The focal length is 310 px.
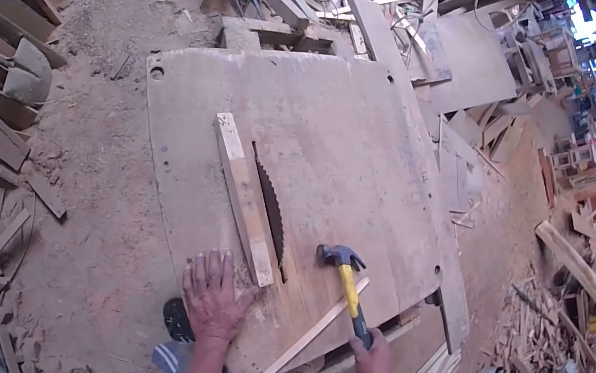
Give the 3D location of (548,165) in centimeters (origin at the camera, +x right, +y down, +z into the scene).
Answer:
(395.4, -32.9, 376.3)

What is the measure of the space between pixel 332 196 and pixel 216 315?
390mm

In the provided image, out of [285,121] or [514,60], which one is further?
[514,60]

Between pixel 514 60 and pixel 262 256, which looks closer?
pixel 262 256

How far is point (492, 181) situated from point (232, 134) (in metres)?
3.029

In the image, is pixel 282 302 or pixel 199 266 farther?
pixel 282 302

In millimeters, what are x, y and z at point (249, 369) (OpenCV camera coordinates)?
(-108, 386, 572)

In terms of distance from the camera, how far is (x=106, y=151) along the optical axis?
116.3 centimetres

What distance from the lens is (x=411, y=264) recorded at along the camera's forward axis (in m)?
0.827

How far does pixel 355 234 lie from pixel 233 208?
31.9cm

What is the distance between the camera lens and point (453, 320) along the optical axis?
101.8 cm

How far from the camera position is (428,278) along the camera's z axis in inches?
33.78

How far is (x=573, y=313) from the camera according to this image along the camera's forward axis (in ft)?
9.380

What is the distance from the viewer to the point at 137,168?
1249mm

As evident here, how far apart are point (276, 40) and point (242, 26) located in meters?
0.143

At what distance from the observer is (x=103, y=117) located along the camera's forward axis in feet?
3.728

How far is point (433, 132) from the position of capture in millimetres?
2049

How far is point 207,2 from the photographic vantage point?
4.516 ft

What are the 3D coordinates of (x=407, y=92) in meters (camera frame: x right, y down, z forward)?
(0.435, -0.378, 1.151)

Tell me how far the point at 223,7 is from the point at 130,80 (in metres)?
0.625

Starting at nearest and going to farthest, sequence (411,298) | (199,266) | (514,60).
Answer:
(199,266), (411,298), (514,60)

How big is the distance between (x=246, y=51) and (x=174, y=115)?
0.244 meters

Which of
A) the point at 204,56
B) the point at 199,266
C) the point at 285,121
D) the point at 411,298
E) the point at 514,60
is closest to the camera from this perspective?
the point at 199,266
